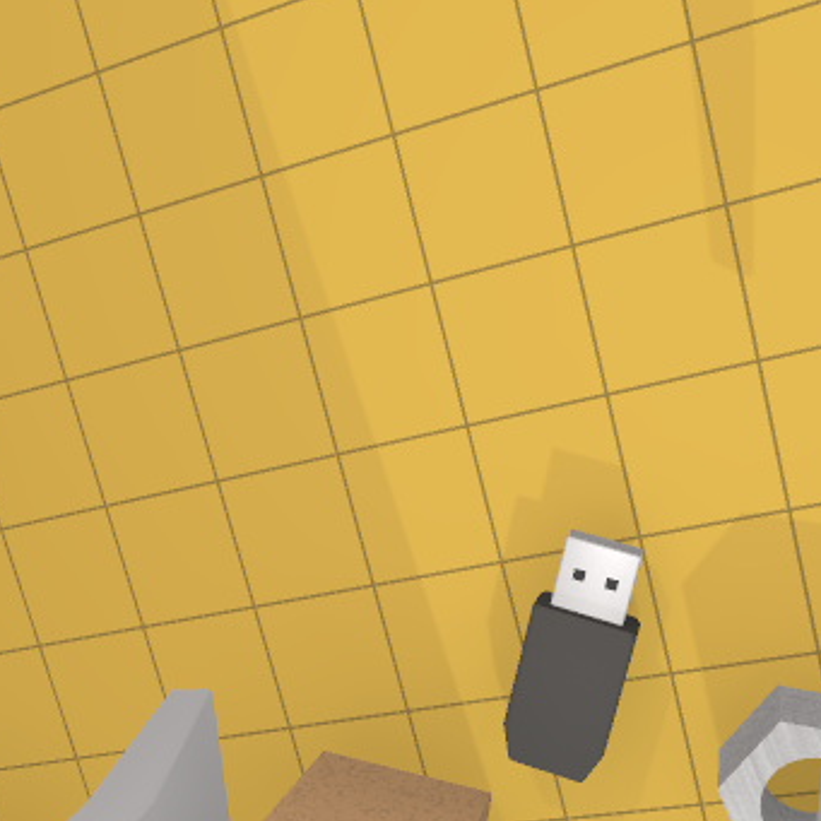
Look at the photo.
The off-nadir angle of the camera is 20°.
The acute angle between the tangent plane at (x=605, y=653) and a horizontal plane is 0°.
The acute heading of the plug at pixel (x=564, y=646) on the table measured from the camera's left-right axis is 78°.
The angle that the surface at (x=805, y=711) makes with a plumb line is 0°.
